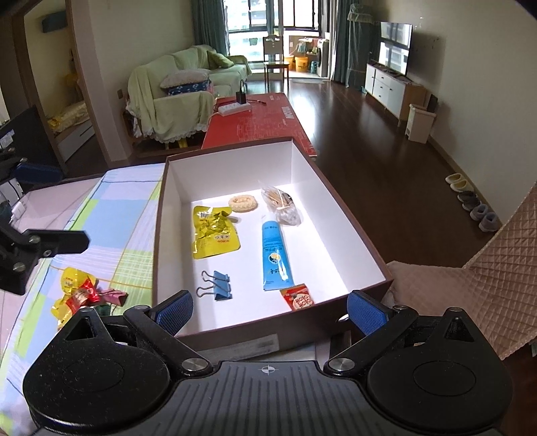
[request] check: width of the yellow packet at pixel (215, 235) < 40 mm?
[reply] No
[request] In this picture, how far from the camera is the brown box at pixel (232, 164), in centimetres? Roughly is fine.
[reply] 47 cm
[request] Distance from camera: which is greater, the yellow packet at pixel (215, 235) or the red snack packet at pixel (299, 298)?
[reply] The yellow packet
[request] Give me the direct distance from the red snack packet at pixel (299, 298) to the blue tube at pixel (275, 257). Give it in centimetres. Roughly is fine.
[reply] 8 cm
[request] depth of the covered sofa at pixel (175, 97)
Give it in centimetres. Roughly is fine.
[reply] 177 cm
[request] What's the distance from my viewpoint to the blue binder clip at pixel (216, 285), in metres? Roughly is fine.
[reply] 0.36 m
